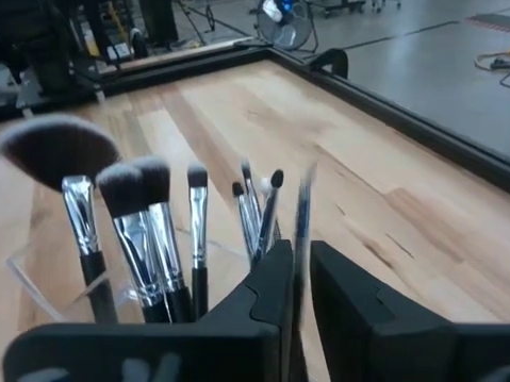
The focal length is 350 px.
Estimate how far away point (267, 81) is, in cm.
57.3
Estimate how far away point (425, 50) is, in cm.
315.0
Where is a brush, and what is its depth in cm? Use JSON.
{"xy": [120, 178], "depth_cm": 17.2}
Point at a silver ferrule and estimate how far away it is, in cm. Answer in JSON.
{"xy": [78, 185], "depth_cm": 20.0}
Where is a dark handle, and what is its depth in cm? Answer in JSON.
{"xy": [92, 261], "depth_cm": 19.8}
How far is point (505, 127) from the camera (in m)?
2.05
